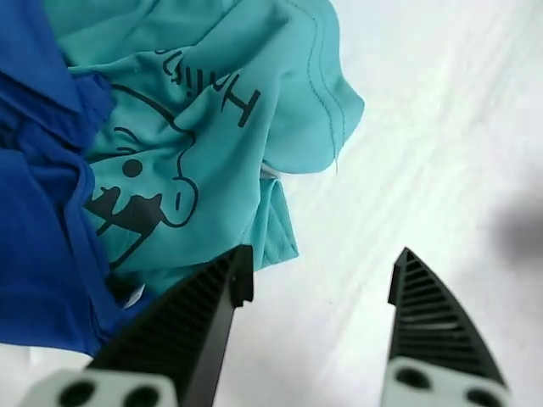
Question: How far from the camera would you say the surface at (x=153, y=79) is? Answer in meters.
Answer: Estimated at 0.196 m.

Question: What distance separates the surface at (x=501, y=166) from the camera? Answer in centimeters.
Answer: 20.3 cm, roughly.

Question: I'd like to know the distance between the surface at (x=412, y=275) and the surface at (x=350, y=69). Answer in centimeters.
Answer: Approximately 12.7 cm.

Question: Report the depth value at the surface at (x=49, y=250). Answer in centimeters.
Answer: Estimated at 19.2 cm.

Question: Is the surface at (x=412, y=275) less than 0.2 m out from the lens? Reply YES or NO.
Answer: YES.

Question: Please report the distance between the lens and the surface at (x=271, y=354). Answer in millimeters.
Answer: Close to 231 mm.

